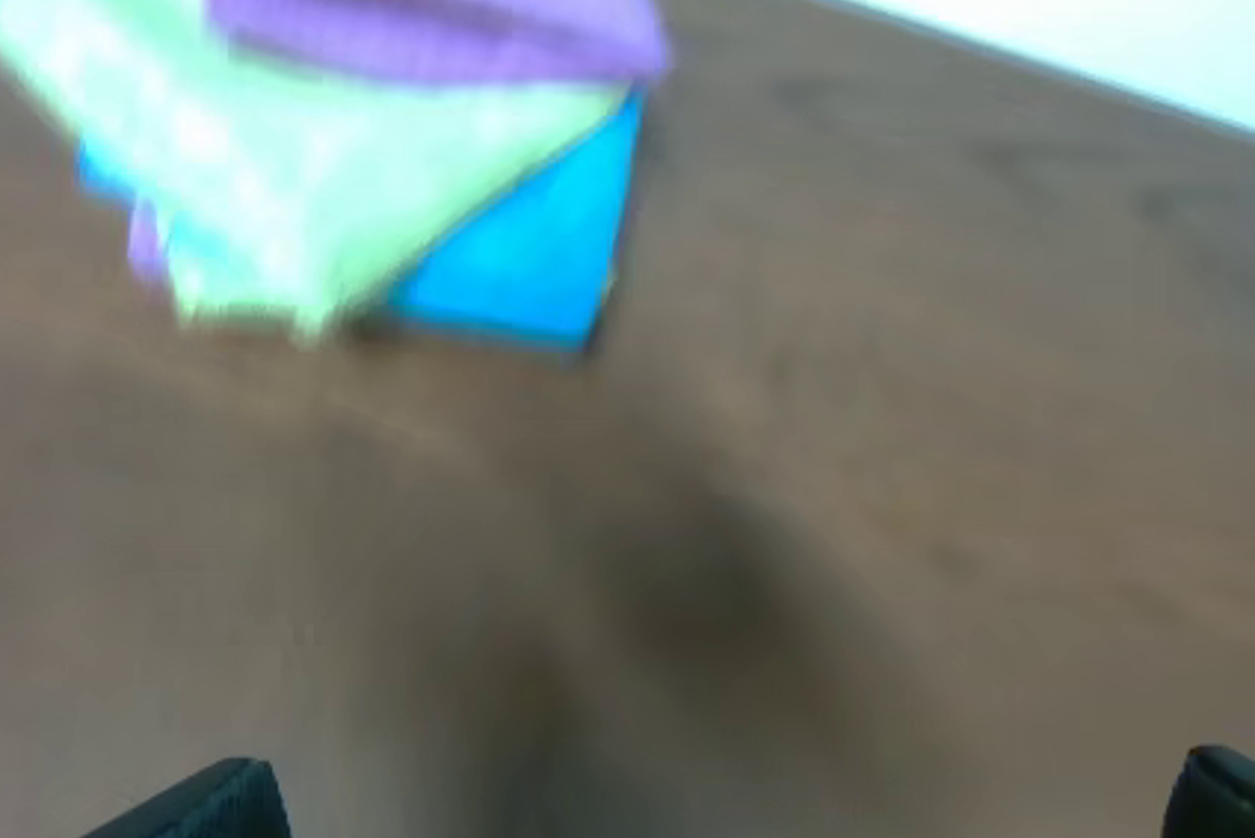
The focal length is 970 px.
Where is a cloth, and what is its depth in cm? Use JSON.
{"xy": [389, 1], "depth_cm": 28.3}
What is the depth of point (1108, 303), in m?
0.46
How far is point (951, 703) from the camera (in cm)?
32.2
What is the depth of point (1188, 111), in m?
0.58
